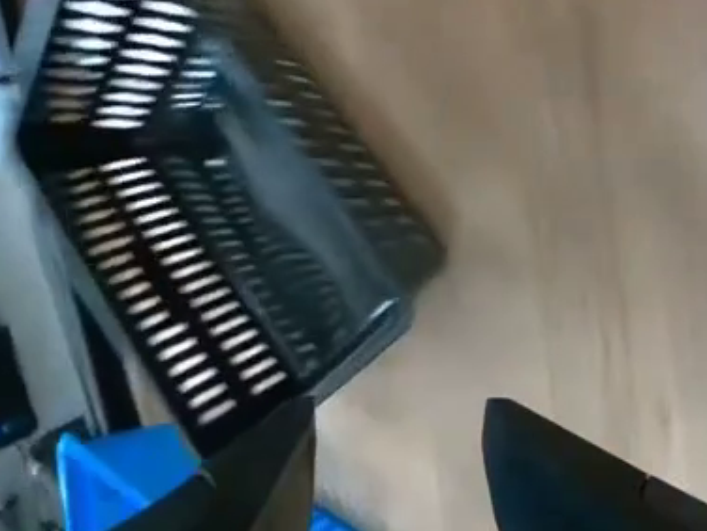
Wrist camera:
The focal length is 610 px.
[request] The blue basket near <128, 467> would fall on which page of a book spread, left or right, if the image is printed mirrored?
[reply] right
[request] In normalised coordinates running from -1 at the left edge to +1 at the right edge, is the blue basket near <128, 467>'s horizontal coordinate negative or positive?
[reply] negative
